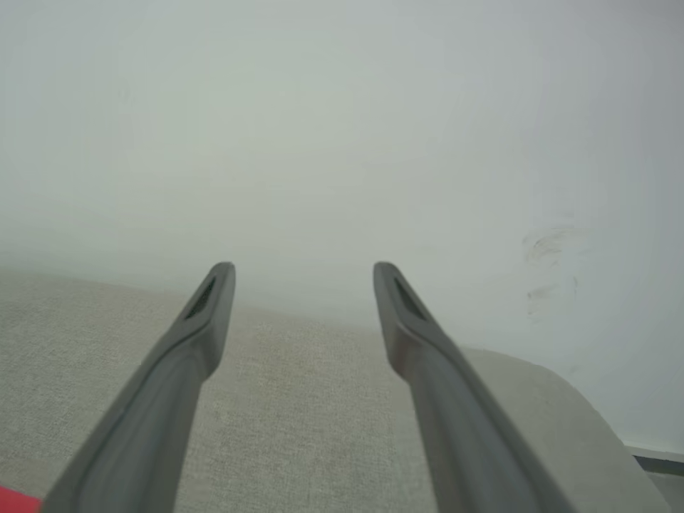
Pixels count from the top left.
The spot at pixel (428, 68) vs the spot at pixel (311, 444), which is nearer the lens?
The spot at pixel (311, 444).

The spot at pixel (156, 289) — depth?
0.664 meters.

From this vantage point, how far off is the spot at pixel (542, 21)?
0.500 meters.

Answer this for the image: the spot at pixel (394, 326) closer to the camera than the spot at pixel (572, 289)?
Yes.

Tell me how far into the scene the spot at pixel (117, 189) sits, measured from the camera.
0.595 meters.

